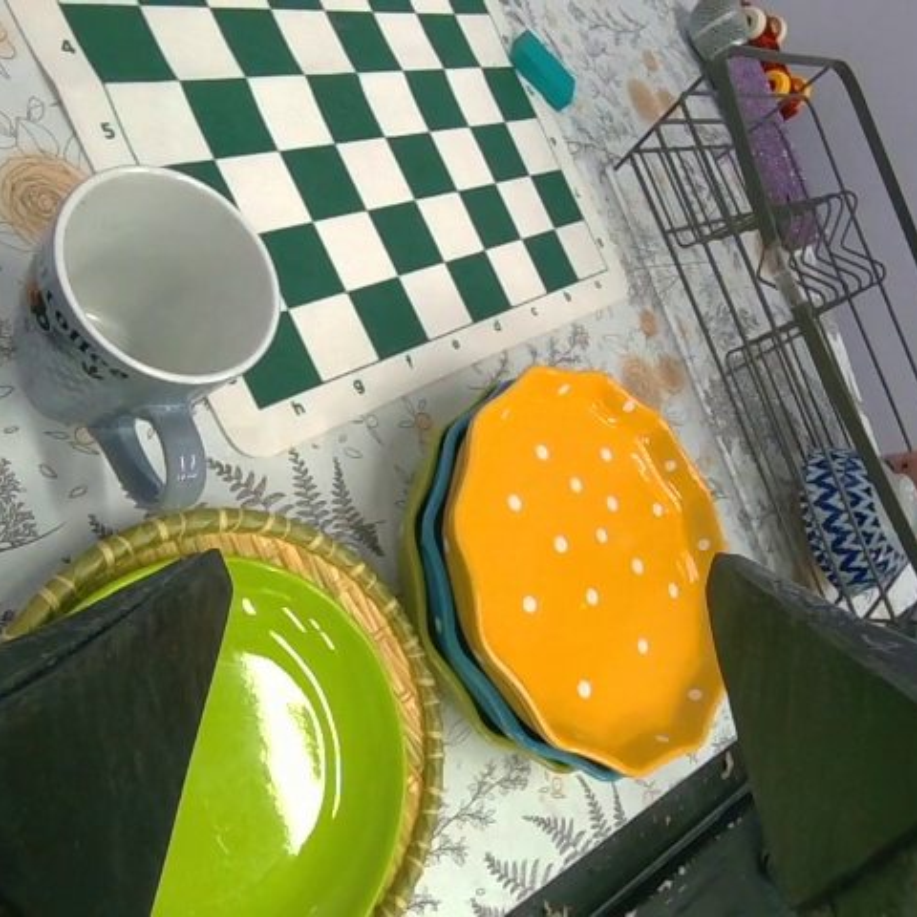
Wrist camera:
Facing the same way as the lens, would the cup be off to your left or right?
Left.
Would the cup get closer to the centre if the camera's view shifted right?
No.
